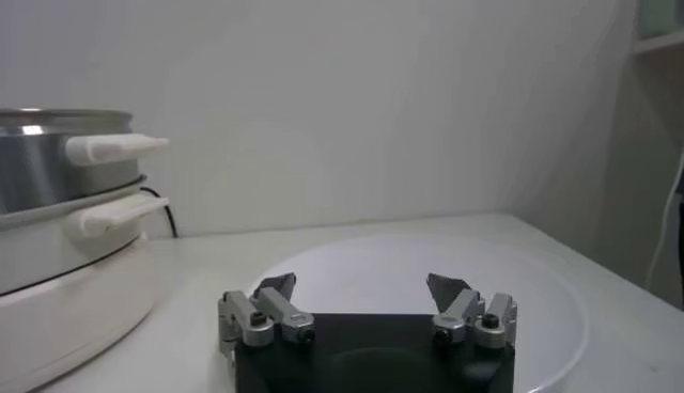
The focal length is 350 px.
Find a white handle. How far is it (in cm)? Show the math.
Position in the image: (96, 148)
Edges: (65, 151), (163, 146)
Span in the image = √((163 − 65)² + (151 − 146)²) = 98 px
Real span ≈ 8.5 cm
Depth = focal length × real span ÷ span in the image = 350 × 8.5 ÷ 98 = 30.4 cm
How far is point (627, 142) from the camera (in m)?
0.662
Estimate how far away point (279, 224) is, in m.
0.679
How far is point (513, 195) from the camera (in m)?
0.682
